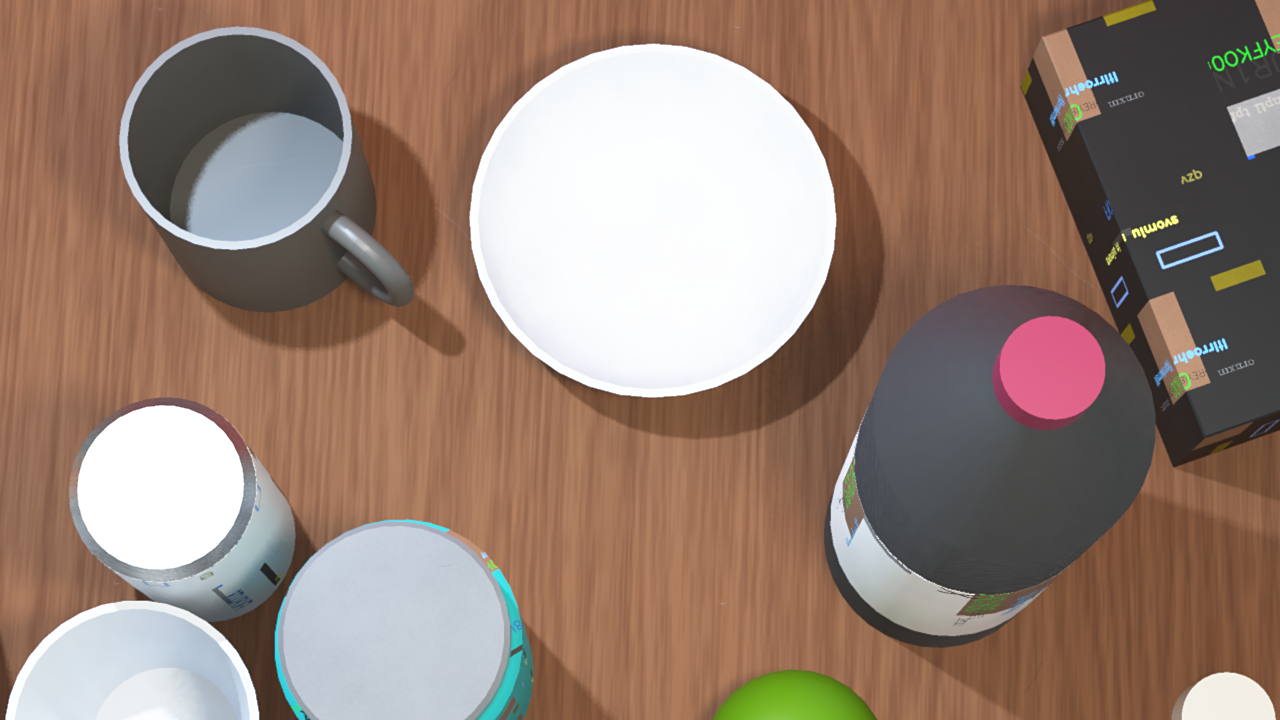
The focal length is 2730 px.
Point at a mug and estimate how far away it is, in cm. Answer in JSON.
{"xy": [255, 172], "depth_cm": 110.6}
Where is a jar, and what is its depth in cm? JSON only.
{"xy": [402, 630], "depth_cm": 93.7}
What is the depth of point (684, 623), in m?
1.071
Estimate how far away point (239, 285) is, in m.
1.055
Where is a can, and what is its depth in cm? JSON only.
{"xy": [182, 508], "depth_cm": 95.7}
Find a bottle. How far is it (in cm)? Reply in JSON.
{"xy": [986, 463], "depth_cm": 81.1}
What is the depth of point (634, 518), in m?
1.080
